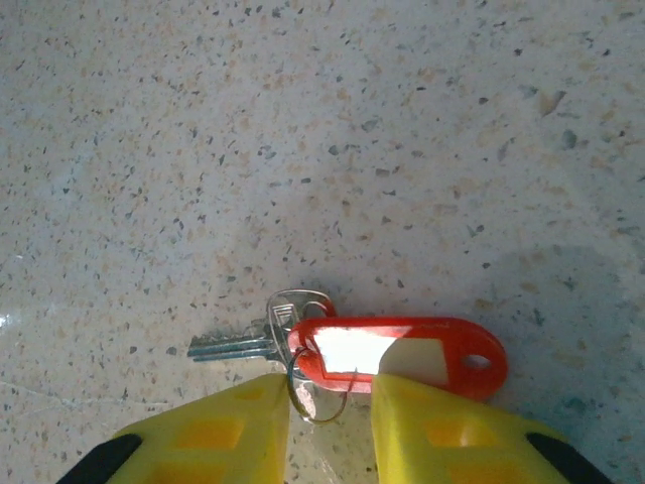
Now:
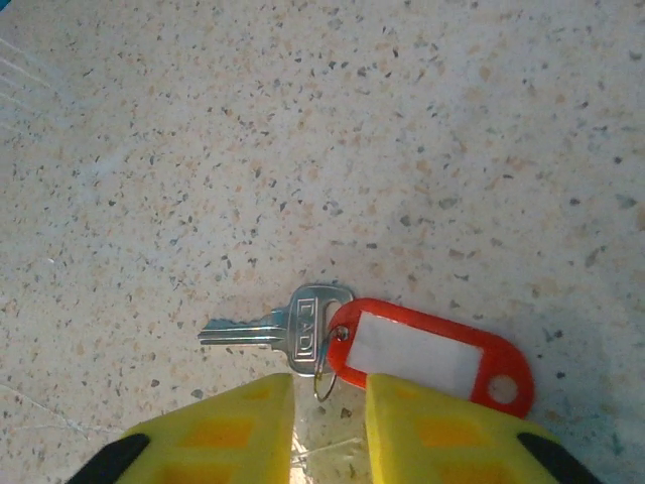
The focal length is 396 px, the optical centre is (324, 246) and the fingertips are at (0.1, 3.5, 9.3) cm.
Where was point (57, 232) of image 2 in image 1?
[21, 229]
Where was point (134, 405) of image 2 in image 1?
[118, 374]
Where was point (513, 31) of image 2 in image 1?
out of view
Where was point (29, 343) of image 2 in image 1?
[15, 338]
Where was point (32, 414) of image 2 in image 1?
[30, 401]
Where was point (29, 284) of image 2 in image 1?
[5, 283]
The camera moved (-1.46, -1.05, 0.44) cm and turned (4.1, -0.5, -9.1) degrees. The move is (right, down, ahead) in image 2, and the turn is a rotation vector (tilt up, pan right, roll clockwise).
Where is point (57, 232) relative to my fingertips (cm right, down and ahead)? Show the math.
Same point in image 1: (21, 229)
Lens distortion: small
Corrected for the turn = (21, 229) rotated by (-4.1, 0.5, 9.1) degrees = (32, 210)
Disparity in x = 32 − 57 = -25 px
Pixels from centre = 32 − 324 = -292 px
Depth = (focal length × move right − pixels from centre × move ahead) / disparity = (396 × (-1.46) − (-292) × 0.44) / (-25) = (-578.16 − (-128.48)) / (-25) = -449.68 / (-25) = 18.0 cm
Right of the camera ≈ -12.3 cm
Down from the camera ≈ -0.6 cm
From the fingertips = (right, down, depth) − fingertips = (-12.3, -0.6, 18.0) − (0.1, 3.5, 9.3) = (-12.4, -4.1, 8.7) cm
Between the fingers? no
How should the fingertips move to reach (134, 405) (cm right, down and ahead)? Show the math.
Same point in image 1: (118, 374)
Lens distortion: small
Corrected for the turn = (118, 374) rotated by (-4.1, 0.5, 9.1) degrees = (97, 370)
Disparity in x = 97 − 134 = -37 px
Pixels from centre = 97 − 324 = -227 px
Depth = (focal length × move right − pixels from centre × move ahead) / disparity = (396 × (-1.46) − (-227) × 0.44) / (-37) = (-578.16 − (-99.88)) / (-37) = -478.28 / (-37) = 12.9 cm
Right of the camera = (x − centre x) × depth / focal length = (134 − 324) × 12.9 / 396 = -6.2 cm
Down from the camera = (y − centre y) × depth / focal length = (405 − 246) × 12.9 / 396 = 5.2 cm
From the fingertips = (right, down, depth) − fingertips = (-6.2, 5.2, 12.9) − (0.1, 3.5, 9.3) = (-6.3, 1.7, 3.6) cm
Between the fingers? no
